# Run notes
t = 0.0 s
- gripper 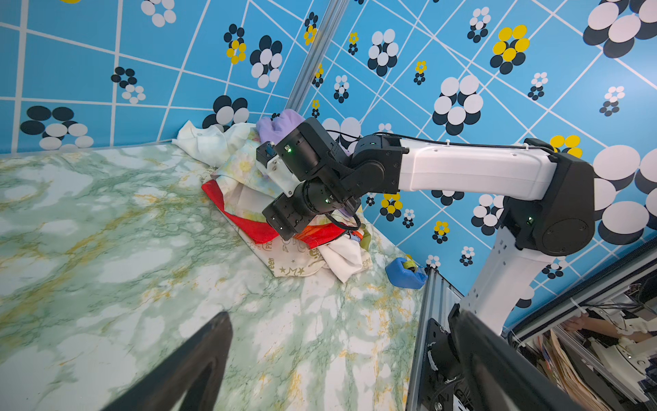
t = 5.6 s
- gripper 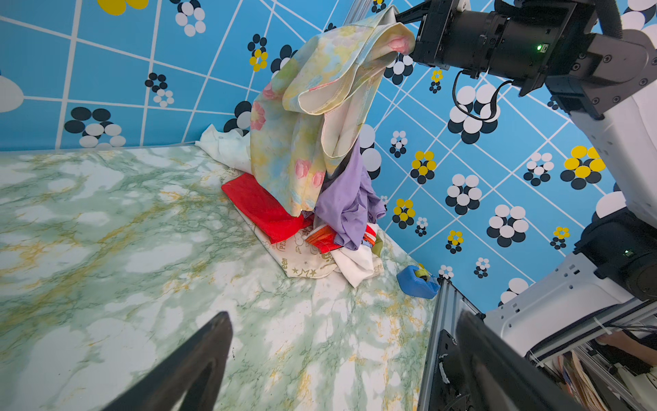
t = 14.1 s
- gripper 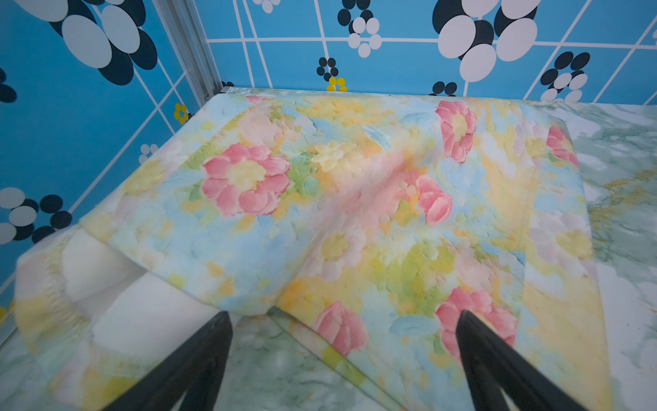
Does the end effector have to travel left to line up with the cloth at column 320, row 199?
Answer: yes
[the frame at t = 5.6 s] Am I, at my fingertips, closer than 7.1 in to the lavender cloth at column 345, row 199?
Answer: no
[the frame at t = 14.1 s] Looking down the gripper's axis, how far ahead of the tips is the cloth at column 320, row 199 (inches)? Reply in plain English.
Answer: Only counting the approach direction, the cloth at column 320, row 199 is forward of the fingertip plane by 2.6 in.
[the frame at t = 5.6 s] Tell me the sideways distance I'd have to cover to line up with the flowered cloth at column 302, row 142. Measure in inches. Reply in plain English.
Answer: Compared with the fingertips, the flowered cloth at column 302, row 142 sits off to the side by 2.3 in left.
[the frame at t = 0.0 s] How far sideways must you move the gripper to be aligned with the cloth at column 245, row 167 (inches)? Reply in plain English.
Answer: Centering the tool tip on the cloth at column 245, row 167 calls for a sideways translation of 7.6 in left.
